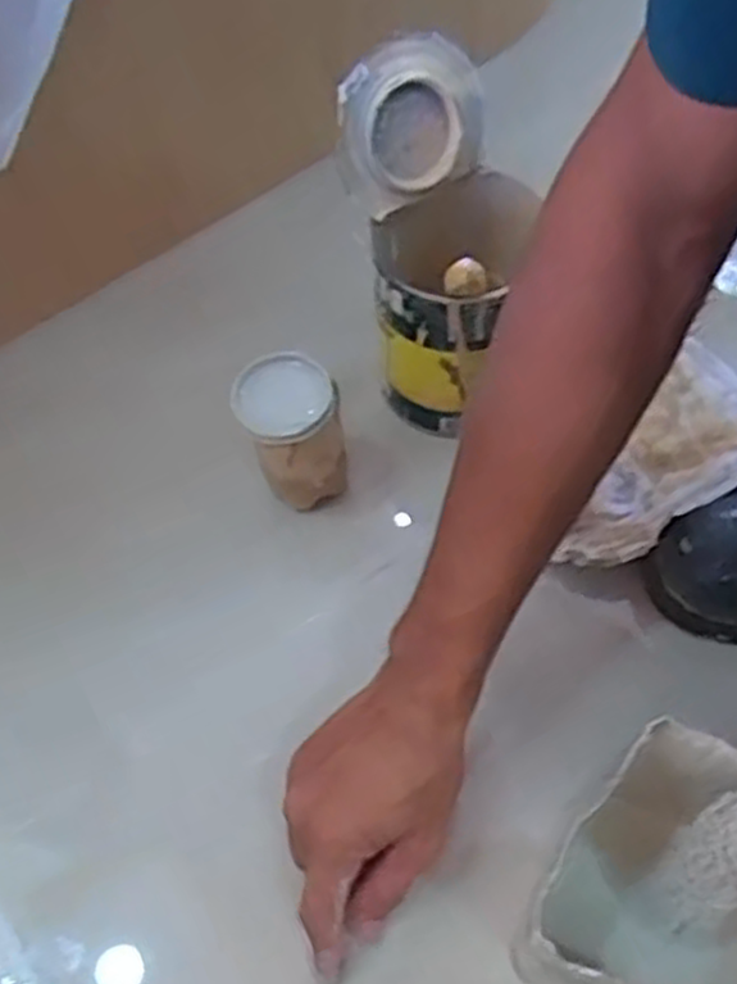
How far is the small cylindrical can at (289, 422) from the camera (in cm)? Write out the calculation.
Endpoints: (263, 358), (333, 501)
Physical span: about 9.8 cm
Apparent span = sqrt((333 - 263)^2 + (501 - 358)^2) = 159 px
Focal length: about 940 px
Distance = focal length * physical span / apparent span = 940 * 9.8 / 159 = 57.9 cm
